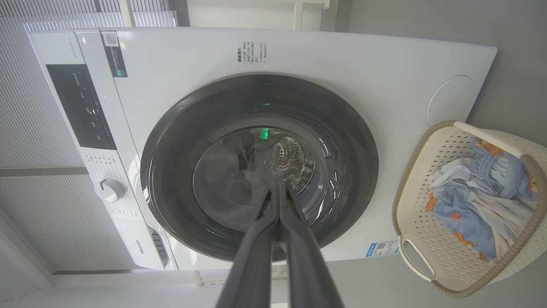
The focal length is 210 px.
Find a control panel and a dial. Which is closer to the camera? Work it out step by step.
Control panel: at (80, 107), depth ≈ 36.0 cm
Dial: at (110, 190), depth ≈ 43.3 cm
Depths: 36.0 < 43.3
Closer to the camera: control panel
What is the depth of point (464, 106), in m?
0.420
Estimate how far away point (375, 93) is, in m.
0.387
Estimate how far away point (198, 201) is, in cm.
47.3
